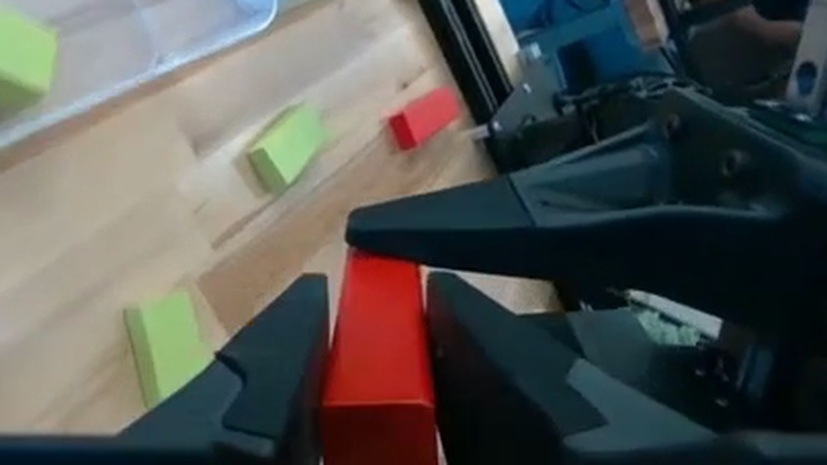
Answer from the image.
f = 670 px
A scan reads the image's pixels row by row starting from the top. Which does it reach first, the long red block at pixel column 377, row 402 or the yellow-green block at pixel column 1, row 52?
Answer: the yellow-green block
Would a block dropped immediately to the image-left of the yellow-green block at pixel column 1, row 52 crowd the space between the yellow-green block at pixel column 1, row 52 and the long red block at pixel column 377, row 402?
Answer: no
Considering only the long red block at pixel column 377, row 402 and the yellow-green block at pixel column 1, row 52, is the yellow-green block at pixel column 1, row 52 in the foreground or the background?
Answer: the background
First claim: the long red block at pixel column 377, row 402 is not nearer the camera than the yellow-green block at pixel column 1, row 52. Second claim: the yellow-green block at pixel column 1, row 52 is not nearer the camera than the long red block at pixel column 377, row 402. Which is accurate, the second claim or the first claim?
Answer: the second claim
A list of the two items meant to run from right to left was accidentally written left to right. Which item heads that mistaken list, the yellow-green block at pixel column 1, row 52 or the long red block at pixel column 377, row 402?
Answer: the yellow-green block
